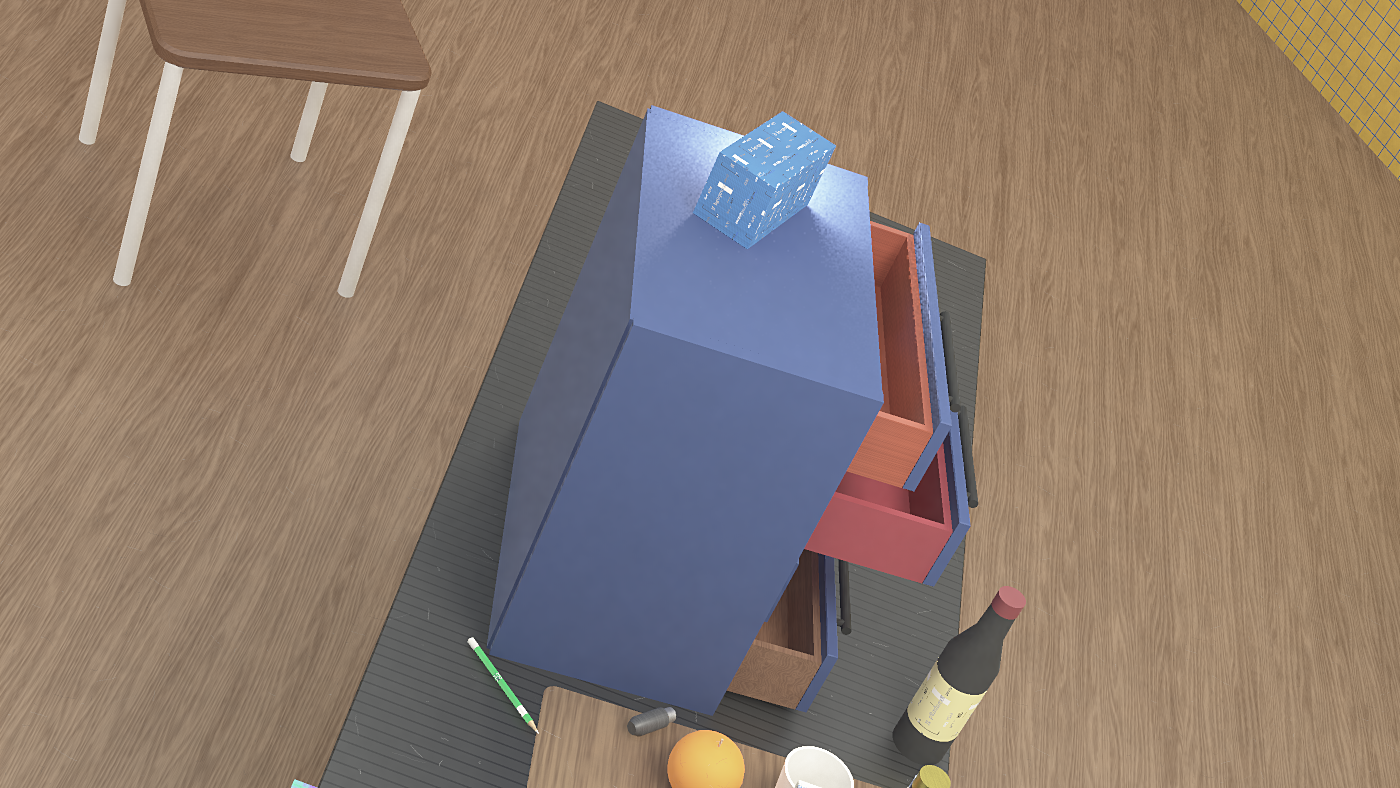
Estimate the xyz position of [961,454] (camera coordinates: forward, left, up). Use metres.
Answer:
(2.105, -0.262, -0.061)

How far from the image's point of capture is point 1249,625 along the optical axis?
3802 millimetres

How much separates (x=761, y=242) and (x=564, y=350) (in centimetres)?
29.0

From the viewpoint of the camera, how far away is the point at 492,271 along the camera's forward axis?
3789 millimetres

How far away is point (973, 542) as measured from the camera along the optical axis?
12.120 feet

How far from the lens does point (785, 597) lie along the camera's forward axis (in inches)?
91.00

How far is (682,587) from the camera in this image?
80.70 inches

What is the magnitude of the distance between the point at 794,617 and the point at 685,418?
42.3cm

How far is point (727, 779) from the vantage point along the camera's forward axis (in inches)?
79.54

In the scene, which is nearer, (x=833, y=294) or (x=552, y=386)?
(x=833, y=294)

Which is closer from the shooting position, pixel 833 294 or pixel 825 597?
pixel 833 294

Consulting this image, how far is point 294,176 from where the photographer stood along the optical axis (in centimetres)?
379.1

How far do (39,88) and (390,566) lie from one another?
1.214 metres

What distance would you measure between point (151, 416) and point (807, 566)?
1336 millimetres

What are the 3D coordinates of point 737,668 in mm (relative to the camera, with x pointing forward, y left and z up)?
(2117, -38, -277)

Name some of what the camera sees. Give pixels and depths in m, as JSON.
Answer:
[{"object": "plug", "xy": [651, 721], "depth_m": 2.095}, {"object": "pencil", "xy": [502, 683], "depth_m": 2.079}]

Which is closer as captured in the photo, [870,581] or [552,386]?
[552,386]

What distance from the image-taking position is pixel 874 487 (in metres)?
2.158
